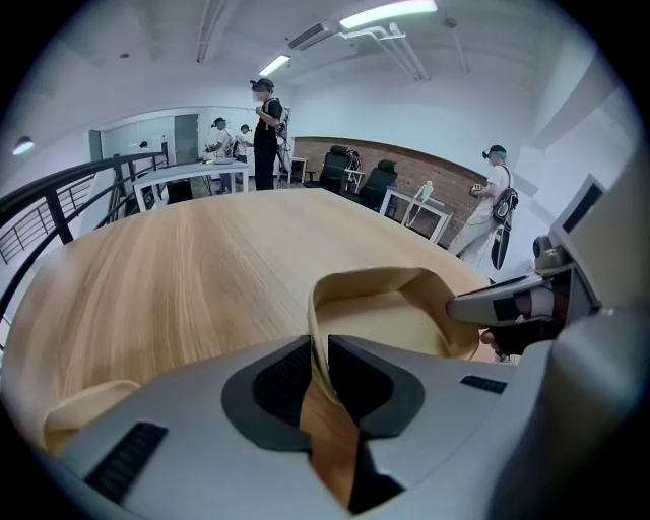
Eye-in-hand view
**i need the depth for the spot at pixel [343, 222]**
~40.9 cm.

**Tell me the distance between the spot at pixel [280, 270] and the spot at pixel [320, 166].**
~418.6 cm.

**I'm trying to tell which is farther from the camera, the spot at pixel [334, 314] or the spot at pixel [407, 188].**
The spot at pixel [407, 188].

